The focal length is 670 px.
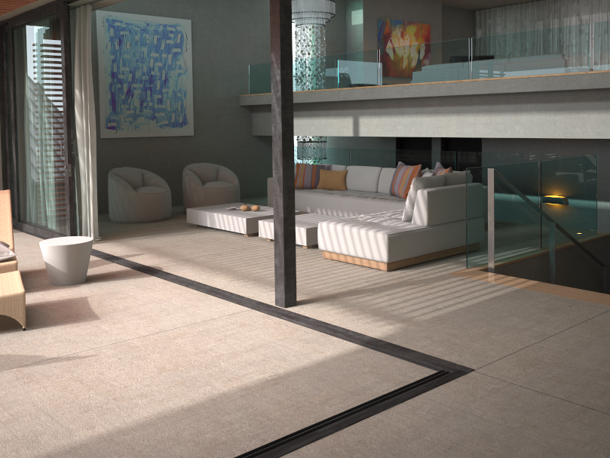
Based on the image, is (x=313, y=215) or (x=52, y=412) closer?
(x=52, y=412)

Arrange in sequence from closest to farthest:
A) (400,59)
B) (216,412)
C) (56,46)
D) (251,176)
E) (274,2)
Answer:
(216,412), (274,2), (56,46), (400,59), (251,176)

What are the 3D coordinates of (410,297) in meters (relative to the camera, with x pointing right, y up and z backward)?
(0.86, -0.56, -5.53)

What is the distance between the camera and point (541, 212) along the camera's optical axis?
695 cm

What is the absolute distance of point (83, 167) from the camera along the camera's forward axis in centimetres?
854

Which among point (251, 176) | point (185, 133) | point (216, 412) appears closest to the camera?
point (216, 412)

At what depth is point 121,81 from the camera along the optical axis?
10869mm

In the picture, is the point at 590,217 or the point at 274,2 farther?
the point at 590,217

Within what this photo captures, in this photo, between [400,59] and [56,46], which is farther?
[400,59]

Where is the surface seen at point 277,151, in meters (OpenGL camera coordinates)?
(-0.21, 0.60, -5.15)

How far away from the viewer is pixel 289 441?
3.18 metres

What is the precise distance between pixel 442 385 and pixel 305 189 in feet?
22.6

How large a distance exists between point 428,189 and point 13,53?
20.4 feet

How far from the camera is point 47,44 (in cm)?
821

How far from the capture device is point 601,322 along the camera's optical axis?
4.75m

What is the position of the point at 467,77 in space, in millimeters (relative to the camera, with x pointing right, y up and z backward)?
(2184, 2032, -8747)

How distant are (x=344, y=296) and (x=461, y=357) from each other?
5.28ft

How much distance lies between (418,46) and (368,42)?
15.3ft

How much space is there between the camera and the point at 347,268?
261 inches

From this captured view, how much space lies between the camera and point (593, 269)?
26.4 ft

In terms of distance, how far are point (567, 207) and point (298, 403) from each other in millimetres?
5264

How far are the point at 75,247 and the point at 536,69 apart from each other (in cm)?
567

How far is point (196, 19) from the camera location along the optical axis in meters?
11.6
